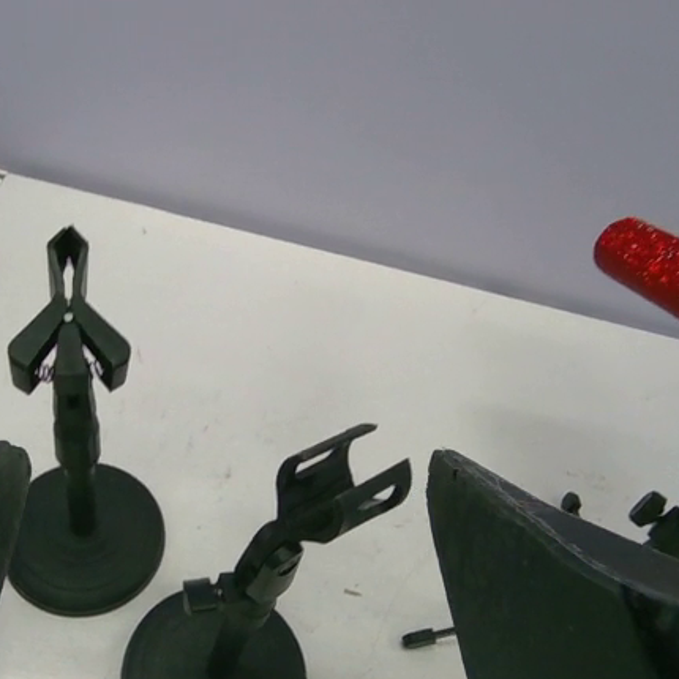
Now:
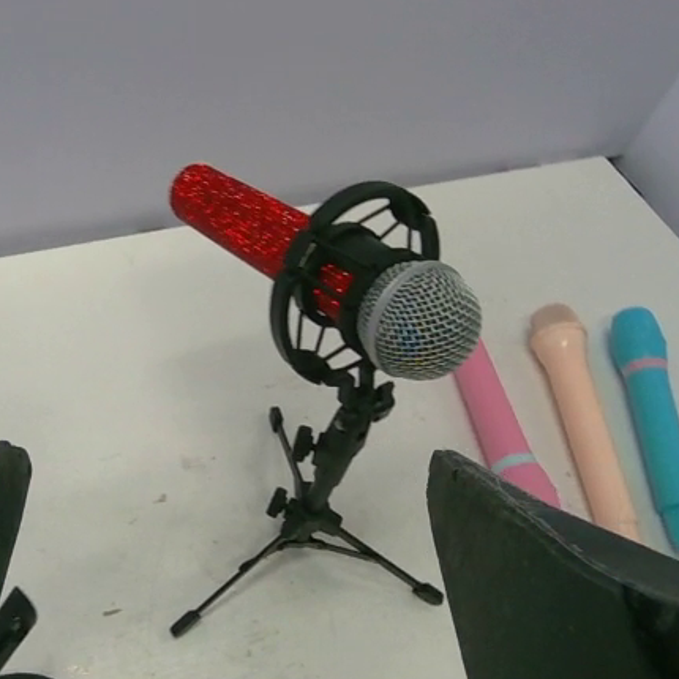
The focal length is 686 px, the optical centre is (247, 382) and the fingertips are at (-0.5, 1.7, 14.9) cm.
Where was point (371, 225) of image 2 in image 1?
out of view
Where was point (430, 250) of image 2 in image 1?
out of view
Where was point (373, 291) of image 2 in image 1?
out of view
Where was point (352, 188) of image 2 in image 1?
out of view
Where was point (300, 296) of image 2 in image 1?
out of view
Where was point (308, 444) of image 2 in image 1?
[654, 514]
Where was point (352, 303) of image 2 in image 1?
out of view
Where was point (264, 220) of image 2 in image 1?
out of view
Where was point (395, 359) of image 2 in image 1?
out of view
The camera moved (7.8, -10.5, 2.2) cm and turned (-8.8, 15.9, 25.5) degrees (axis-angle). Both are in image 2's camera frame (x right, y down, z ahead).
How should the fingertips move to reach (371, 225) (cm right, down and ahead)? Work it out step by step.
Match in image 1: out of view, so can't triangulate
Depth by eye: about 33.0 cm
Right of the camera = (x - centre x) * depth / focal length = (371 - 247) * 33.0 / 686 = 6.0 cm
Down from the camera = (y - centre y) * depth / focal length = (225 - 382) * 33.0 / 686 = -7.6 cm
Offset = (right, down, depth) - fingertips = (6.0, -7.6, 33.0) - (-0.5, 1.7, 14.9) = (6.5, -9.3, 18.1) cm
Is that point where the fingertips would close? no
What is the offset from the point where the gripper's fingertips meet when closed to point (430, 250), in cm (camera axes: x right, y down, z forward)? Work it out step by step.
Match in image 1: out of view, so can't triangulate
Depth by eye: about 31.7 cm
Right of the camera = (x - centre x) * depth / focal length = (430 - 247) * 31.7 / 686 = 8.5 cm
Down from the camera = (y - centre y) * depth / focal length = (250 - 382) * 31.7 / 686 = -6.1 cm
Offset = (right, down, depth) - fingertips = (8.5, -6.1, 31.7) - (-0.5, 1.7, 14.9) = (9.0, -7.8, 16.8) cm
Is that point where the fingertips would close? no
